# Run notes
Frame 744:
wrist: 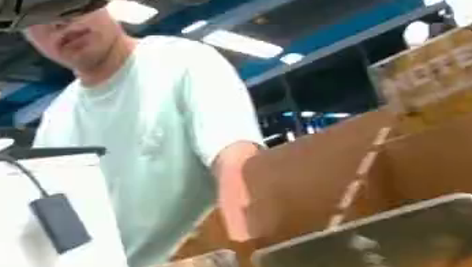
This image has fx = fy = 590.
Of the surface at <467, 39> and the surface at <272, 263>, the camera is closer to the surface at <272, 263>.
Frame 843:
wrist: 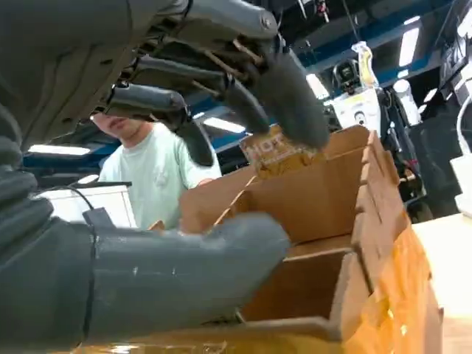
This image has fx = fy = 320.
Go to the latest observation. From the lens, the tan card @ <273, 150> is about 22 cm away.
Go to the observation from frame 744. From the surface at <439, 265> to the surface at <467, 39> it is 13 cm.
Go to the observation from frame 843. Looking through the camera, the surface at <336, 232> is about 20 cm away.
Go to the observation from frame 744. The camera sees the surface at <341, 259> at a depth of 13 cm.
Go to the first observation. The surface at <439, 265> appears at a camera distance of 12 cm.
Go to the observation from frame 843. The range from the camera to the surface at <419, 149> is 122 cm.
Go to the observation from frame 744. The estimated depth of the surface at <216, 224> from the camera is 30 cm.
